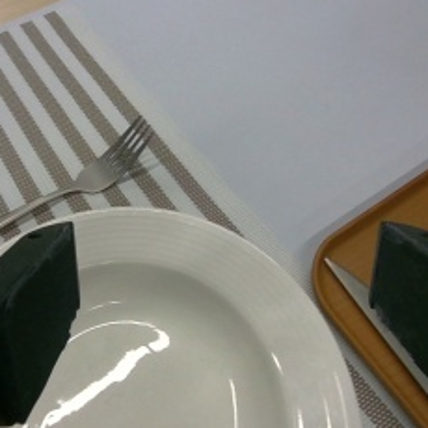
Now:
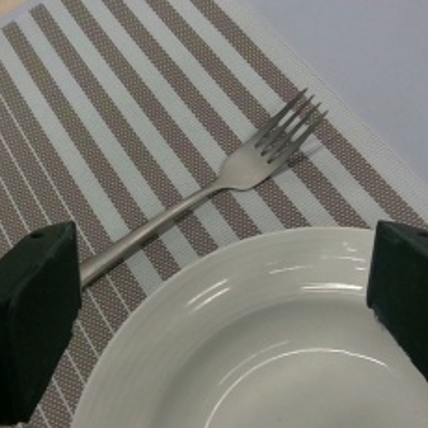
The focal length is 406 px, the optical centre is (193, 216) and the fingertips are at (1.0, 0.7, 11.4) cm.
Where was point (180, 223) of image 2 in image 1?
[37, 216]
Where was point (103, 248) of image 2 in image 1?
out of view
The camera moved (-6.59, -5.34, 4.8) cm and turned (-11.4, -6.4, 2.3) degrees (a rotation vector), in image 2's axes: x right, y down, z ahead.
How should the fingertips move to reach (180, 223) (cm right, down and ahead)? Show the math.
Same point in image 1: (37, 216)
Lens distortion: small
Corrected for the turn = (37, 216) rotated by (11.4, 6.4, -2.3) degrees = (83, 141)
Disparity in x = 83 - 180 = -97 px
Pixels from centre = 83 - 193 = -110 px
Depth = (focal length * move right - pixels from centre * move ahead) / disparity = (406 * (-6.59) - (-110) * 4.8) / (-97) = (-2675.54 - (-528)) / (-97) = -2147.54 / (-97) = 22.1 cm
Right of the camera = (x - centre x) * depth / focal length = (180 - 193) * 22.1 / 406 = -0.7 cm
Down from the camera = (y - centre y) * depth / focal length = (223 - 216) * 22.1 / 406 = 0.4 cm
Offset = (right, down, depth) - fingertips = (-0.7, 0.4, 22.1) - (1.0, 0.7, 11.4) = (-1.7, -0.3, 10.7) cm
Between the fingers? no
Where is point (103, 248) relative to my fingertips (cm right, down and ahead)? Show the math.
Same point in image 1: out of view, so can't triangulate
Estimated depth ≈ 22.2 cm
Right of the camera = (x - centre x) * depth / focal length = (103 - 193) * 22.2 / 406 = -4.9 cm
Down from the camera = (y - centre y) * depth / focal length = (248 - 216) * 22.2 / 406 = 1.7 cm
Offset = (right, down, depth) - fingertips = (-4.9, 1.7, 22.2) - (1.0, 0.7, 11.4) = (-5.9, 1.0, 10.8) cm
Between the fingers? no
